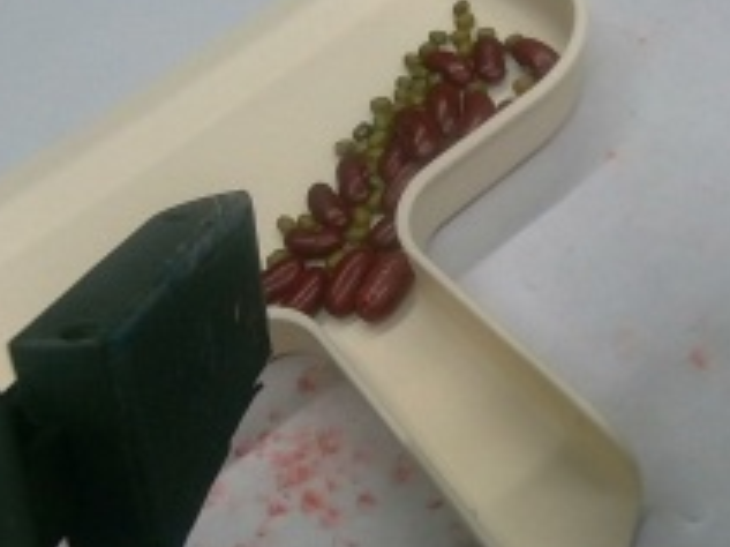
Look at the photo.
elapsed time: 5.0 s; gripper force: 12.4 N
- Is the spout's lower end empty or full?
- Empty
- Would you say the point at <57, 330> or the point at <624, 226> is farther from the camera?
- the point at <624, 226>
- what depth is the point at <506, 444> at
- 13.8 centimeters
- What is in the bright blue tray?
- The tray is cream rather than blue, and it holds dark red beans and small green ones.
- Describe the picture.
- A cream tray with a narrowing spout holds a pile of dark red beans and small green beans, with a dark green block-like gripper part at the left and a pale surface with reddish specks below.
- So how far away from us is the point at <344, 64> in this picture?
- 20.7 centimeters
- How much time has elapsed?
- 5.0 s
